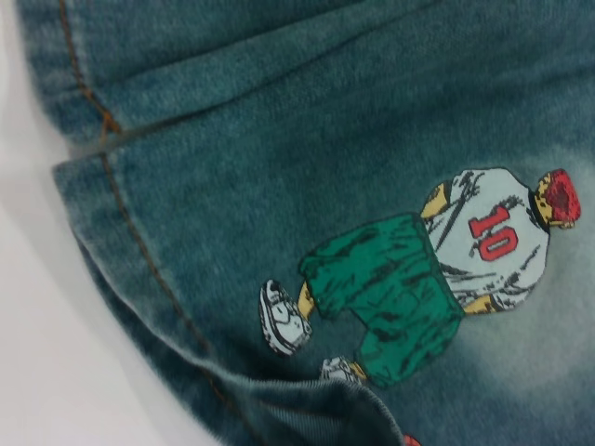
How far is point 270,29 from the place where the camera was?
19.8cm

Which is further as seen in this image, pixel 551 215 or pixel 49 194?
pixel 551 215

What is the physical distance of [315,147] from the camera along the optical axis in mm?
206

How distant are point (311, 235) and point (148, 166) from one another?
2.42 inches

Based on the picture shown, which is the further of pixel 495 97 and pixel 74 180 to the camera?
pixel 495 97

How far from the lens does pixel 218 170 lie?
189mm

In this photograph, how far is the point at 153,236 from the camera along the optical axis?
7.04 inches

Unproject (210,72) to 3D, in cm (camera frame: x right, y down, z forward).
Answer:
(-2.6, -5.0, 18.5)

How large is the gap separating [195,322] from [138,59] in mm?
86

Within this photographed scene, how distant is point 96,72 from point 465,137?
14.2 cm

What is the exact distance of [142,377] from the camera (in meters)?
0.177

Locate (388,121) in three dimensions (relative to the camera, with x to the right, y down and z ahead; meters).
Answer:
(0.037, -0.040, 0.218)

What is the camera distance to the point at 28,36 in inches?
6.80

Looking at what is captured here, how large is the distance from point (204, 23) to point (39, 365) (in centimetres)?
11.8

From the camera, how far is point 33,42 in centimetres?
17.3

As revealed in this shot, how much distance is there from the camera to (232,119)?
7.47 inches

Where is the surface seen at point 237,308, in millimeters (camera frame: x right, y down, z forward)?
(-18, 28, 188)

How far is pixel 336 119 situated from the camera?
0.684 feet

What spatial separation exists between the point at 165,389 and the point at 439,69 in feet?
0.509

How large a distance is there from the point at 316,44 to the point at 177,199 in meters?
0.074
